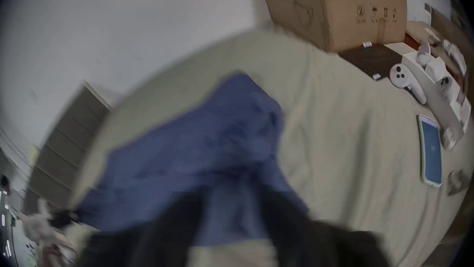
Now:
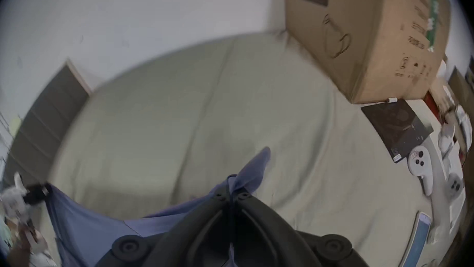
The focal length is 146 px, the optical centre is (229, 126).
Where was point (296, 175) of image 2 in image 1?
[293, 99]
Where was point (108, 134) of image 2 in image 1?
[142, 122]
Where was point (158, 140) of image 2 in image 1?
[188, 108]
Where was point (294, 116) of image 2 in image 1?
[284, 70]
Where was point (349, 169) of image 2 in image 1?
[333, 90]
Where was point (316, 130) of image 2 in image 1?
[302, 73]
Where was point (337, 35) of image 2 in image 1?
[304, 11]
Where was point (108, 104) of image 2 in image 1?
[135, 106]
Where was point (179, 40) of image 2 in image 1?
[186, 48]
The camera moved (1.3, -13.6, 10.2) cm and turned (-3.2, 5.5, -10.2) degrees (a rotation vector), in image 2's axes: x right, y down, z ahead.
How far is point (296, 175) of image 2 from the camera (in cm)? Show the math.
Match in image 1: (293, 99)
Lens distortion: too large to triangulate
Estimated depth ≈ 21.8 cm
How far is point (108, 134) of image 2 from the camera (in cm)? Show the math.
Match in image 1: (142, 122)
Lens distortion: too large to triangulate
Estimated depth ≈ 37.7 cm
